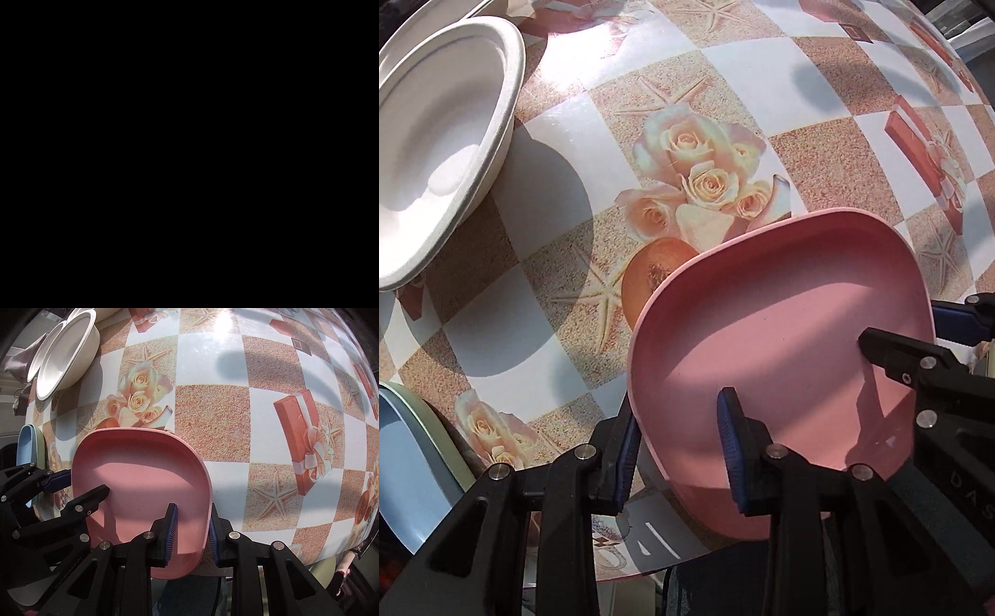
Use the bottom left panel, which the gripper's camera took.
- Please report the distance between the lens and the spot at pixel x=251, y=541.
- Depth: 6.7 cm.
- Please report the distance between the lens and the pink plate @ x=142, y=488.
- Depth: 11.8 cm.
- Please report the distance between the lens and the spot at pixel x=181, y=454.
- Depth: 10.8 cm.
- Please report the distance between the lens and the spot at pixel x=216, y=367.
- Depth: 10.5 cm.
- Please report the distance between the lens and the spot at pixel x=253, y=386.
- Depth: 10.4 cm.
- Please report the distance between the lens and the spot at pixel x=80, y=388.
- Depth: 12.6 cm.
